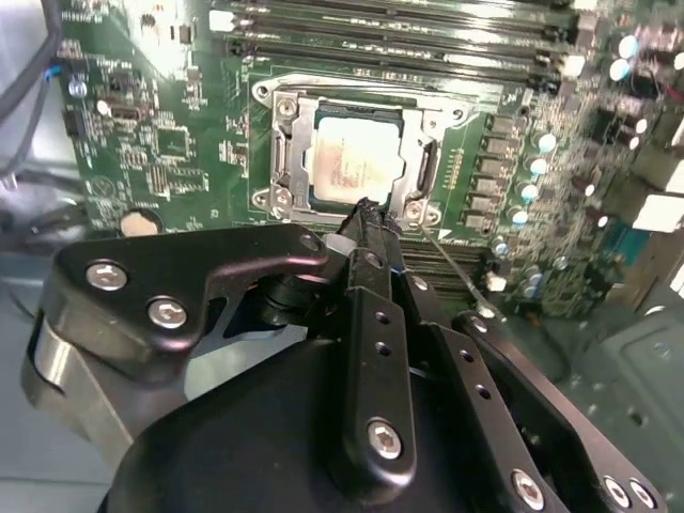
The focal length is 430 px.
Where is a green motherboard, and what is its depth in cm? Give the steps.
Position in the image: (490, 118)
Edge pixels: (77, 157), (635, 157)
Size in pixels = 635 - 77 = 558 px
Actual size ≈ 28.7 cm
Distance from the camera = focal length * actual size / size in pixels = 430 * 28.7 / 558 = 22.1 cm
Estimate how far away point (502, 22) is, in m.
0.182
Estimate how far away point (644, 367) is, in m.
0.195
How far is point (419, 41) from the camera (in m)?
0.186
